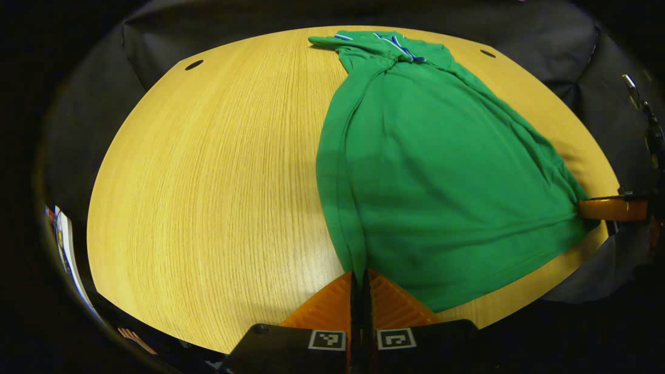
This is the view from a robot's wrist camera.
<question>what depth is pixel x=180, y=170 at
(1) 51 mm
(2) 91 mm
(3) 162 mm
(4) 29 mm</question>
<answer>3</answer>
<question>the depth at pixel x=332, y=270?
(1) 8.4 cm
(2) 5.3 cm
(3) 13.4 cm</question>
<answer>3</answer>
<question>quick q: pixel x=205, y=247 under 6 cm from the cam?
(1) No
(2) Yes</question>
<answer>1</answer>
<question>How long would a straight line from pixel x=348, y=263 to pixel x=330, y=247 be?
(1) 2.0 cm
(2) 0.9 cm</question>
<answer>1</answer>
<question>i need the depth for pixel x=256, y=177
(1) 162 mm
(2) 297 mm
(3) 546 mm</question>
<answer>1</answer>
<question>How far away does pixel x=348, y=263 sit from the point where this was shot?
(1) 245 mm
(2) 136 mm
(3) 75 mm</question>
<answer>2</answer>
